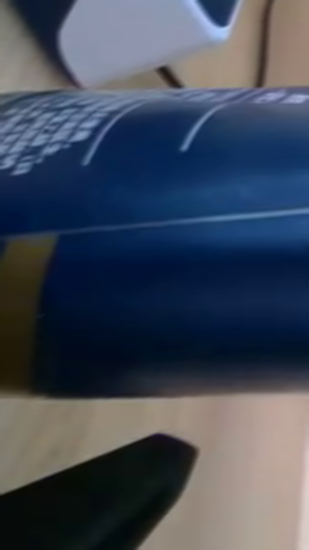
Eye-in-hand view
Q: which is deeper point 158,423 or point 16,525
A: point 158,423
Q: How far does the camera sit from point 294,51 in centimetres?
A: 47.4
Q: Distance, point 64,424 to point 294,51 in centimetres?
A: 36.0
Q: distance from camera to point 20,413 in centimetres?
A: 21.4
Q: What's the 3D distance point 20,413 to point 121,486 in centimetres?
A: 10.8
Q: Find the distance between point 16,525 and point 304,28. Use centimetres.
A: 48.8
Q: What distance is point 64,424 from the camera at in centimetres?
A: 23.0
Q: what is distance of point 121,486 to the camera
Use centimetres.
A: 11.3
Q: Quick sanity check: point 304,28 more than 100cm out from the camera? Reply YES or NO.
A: NO.
